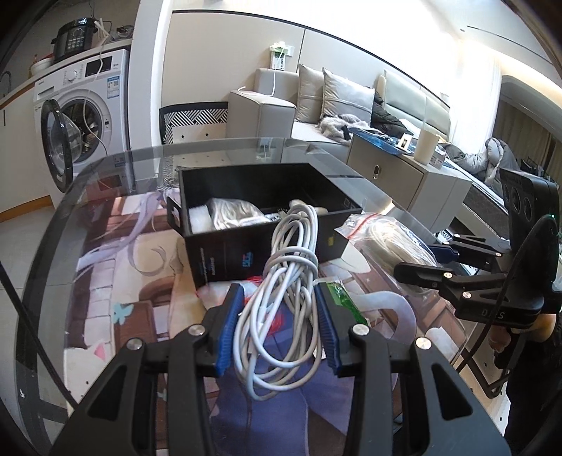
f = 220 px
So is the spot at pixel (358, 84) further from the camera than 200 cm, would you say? nope
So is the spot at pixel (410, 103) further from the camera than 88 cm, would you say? yep
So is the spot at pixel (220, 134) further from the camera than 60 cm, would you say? yep
